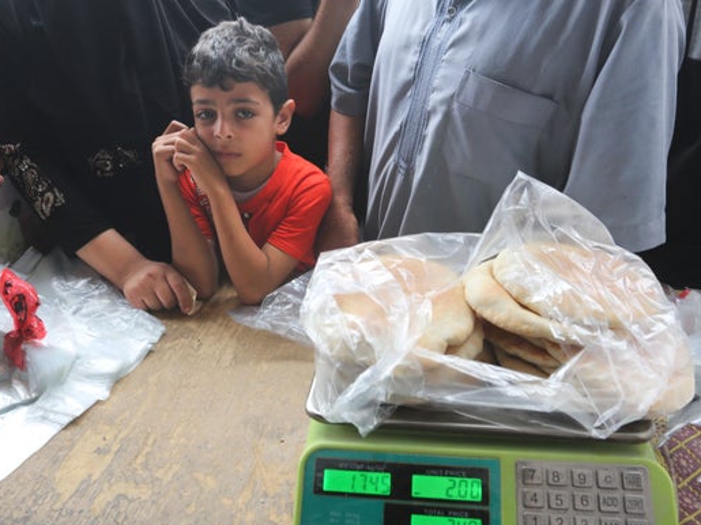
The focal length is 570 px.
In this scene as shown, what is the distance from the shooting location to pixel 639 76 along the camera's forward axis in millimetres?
741

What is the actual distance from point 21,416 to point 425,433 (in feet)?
1.94

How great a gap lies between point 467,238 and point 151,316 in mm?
578

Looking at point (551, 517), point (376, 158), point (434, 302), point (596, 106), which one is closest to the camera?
point (551, 517)

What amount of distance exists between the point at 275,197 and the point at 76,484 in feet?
1.77

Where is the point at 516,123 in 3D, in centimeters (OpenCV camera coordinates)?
(25, -21, 83)

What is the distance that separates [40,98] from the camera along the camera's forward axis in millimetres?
1033

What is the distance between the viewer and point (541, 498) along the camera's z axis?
528 millimetres

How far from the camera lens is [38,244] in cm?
118

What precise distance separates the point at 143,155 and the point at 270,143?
266 mm

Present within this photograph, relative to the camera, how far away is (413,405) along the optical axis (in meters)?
0.57

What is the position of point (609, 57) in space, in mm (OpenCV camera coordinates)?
(347, -275, 749)

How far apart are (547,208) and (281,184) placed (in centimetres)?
49

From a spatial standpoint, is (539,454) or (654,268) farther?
(654,268)

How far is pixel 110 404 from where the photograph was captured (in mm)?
833

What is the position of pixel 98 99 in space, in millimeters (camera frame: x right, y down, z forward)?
(-448, -290, 1020)

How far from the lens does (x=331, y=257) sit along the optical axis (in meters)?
0.74

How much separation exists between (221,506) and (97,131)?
0.72m

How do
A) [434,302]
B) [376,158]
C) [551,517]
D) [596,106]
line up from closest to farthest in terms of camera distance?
[551,517]
[434,302]
[596,106]
[376,158]

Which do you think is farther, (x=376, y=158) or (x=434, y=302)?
(x=376, y=158)

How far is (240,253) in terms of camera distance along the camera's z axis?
0.97 metres

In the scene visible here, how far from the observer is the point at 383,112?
993mm

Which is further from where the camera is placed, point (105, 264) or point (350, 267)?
point (105, 264)
